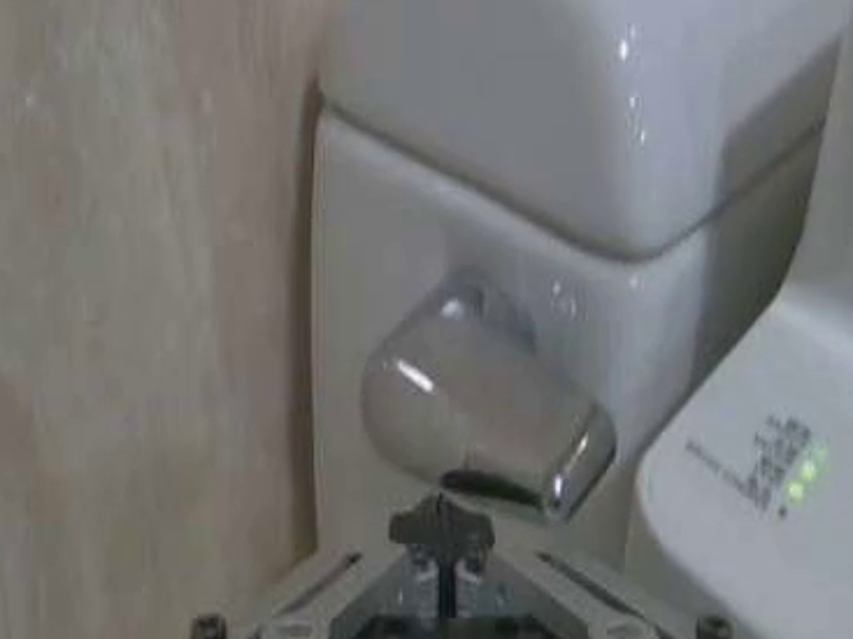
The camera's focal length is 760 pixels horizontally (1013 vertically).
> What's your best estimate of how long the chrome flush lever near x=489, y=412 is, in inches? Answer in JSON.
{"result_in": 2.9}
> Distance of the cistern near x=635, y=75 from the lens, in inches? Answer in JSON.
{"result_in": 8.2}
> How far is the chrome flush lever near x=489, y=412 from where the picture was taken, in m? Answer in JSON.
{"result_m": 0.215}
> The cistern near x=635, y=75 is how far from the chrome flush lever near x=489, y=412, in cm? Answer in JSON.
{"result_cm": 8.2}
